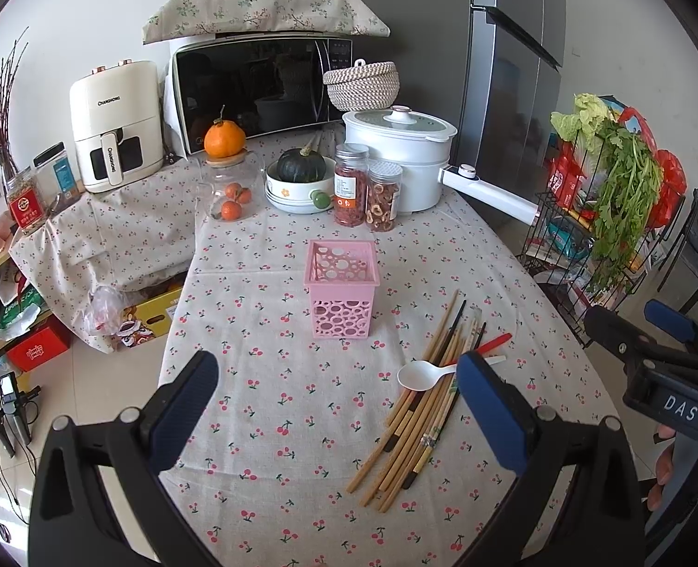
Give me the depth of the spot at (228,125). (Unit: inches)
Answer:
16.9
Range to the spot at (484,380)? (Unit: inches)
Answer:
3.4
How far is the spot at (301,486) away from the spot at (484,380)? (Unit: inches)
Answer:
9.0
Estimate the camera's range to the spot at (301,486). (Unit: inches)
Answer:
8.6
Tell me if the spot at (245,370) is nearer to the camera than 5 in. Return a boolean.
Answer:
False
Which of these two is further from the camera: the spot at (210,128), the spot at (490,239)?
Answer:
spot at (490,239)
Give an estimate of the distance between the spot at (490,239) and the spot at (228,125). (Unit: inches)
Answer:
21.8
